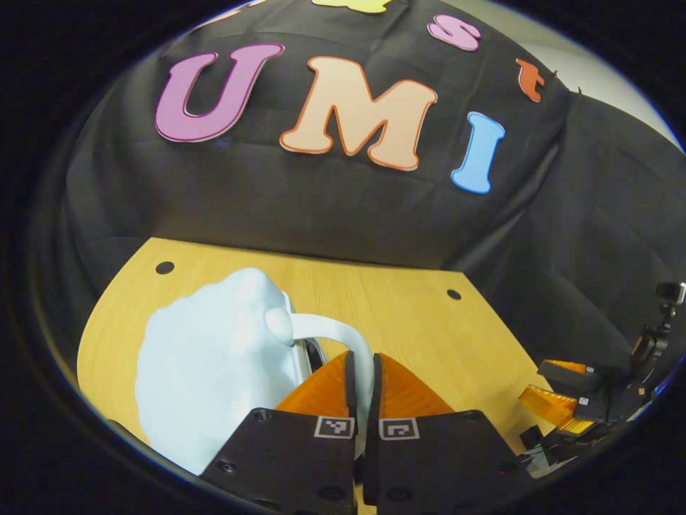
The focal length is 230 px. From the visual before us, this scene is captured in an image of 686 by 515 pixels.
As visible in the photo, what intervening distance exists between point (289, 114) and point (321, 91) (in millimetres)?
87

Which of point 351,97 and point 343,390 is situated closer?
point 343,390

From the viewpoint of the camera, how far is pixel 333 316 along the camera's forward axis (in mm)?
478

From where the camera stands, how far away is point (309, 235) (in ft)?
1.972

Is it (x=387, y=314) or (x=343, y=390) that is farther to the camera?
(x=387, y=314)

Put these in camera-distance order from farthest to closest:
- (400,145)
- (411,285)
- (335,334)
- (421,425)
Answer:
1. (411,285)
2. (400,145)
3. (335,334)
4. (421,425)

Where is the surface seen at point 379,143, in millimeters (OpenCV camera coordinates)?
(75, -295, 457)

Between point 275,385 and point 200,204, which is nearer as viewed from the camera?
point 275,385

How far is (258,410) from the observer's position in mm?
66

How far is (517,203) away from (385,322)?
0.650 metres

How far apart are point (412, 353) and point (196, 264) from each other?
56.6 centimetres

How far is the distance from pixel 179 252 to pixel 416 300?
0.677 metres

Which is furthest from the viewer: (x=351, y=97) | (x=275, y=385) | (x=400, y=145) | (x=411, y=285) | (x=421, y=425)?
(x=411, y=285)

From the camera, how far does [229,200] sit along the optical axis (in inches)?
19.65

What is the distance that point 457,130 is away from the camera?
0.453 metres

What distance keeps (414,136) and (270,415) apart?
58.4cm

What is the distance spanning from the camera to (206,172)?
437 millimetres

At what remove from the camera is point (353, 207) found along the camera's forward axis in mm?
557

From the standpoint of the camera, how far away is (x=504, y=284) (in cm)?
71.2

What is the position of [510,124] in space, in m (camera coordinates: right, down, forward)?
(0.495, -0.477, 0.445)

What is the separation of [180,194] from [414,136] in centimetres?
60.1

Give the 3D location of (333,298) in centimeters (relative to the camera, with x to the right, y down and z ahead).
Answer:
(-2.4, 10.9, 52.7)

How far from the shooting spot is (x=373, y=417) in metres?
0.070
